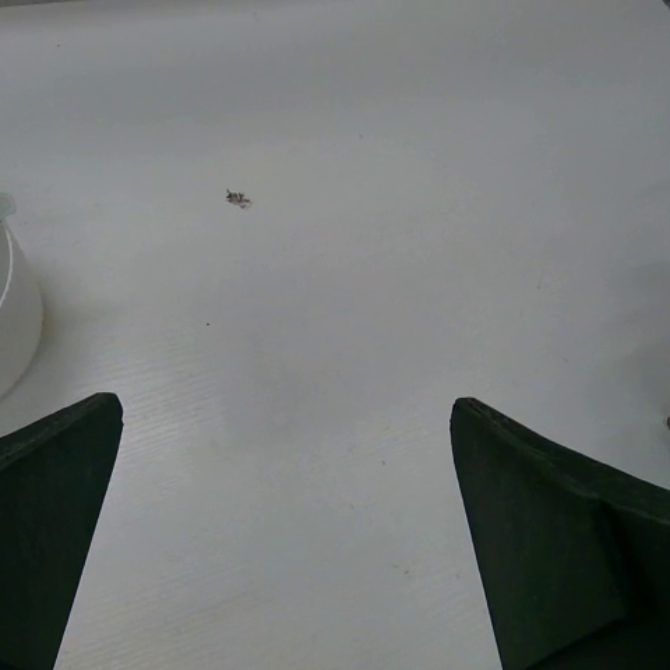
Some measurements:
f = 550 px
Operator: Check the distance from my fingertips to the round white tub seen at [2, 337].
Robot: Roughly 22.3 cm.
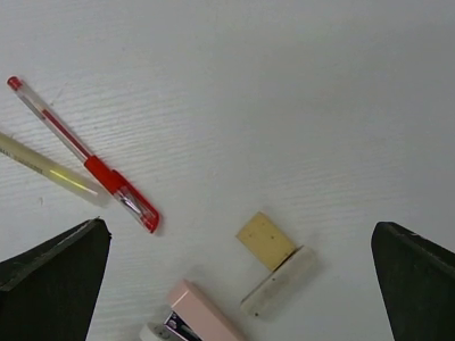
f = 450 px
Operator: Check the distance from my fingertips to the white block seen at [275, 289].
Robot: Roughly 12.7 cm.
